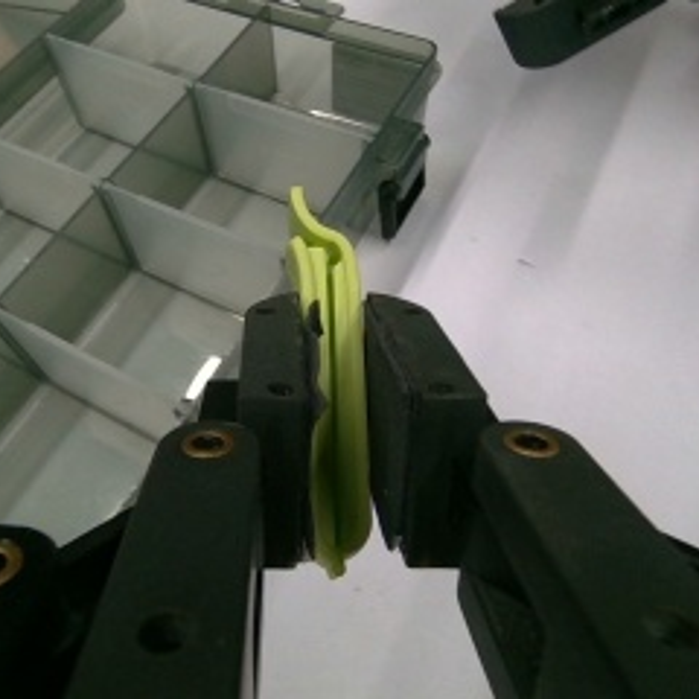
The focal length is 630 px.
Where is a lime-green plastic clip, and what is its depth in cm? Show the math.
Position in the image: (324, 269)
Opposite edges: (318, 223), (351, 553)
Apparent span = √((351 − 318)² + (553 − 223)²) = 332 px
True span ≈ 5.4 cm
Distance from the camera = focal length × true span ÷ apparent span = 630 × 5.4 ÷ 332 = 10.2 cm
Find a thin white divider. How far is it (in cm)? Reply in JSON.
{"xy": [39, 190], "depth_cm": 20.6}
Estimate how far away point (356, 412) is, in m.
0.10
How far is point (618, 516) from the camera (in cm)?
6.1
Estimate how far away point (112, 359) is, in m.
0.20
